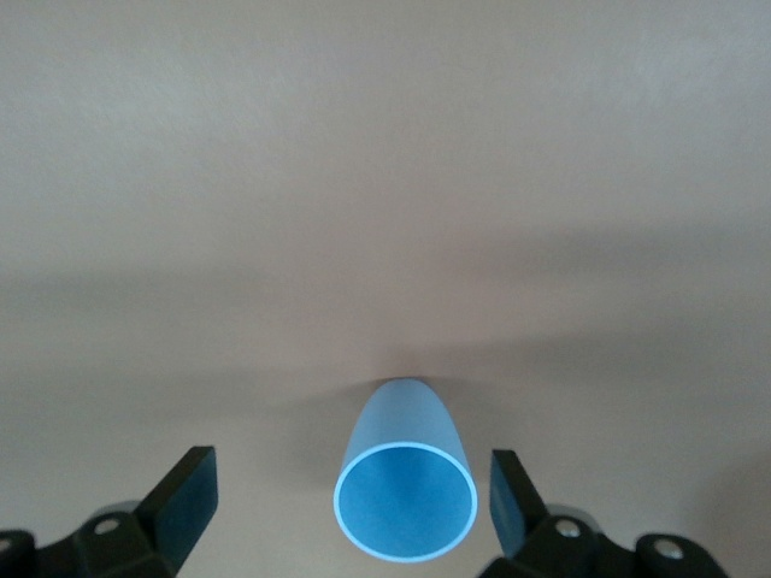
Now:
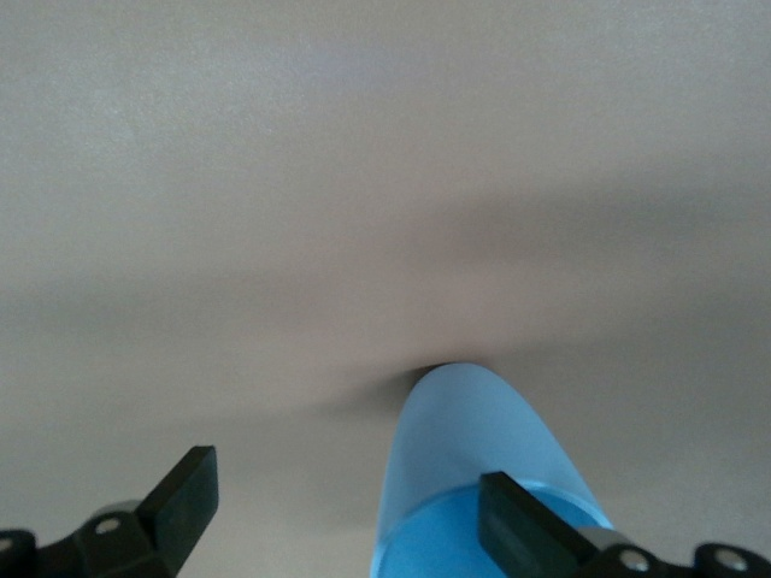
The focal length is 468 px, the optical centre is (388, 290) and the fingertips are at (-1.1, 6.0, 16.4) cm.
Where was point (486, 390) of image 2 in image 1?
[426, 401]
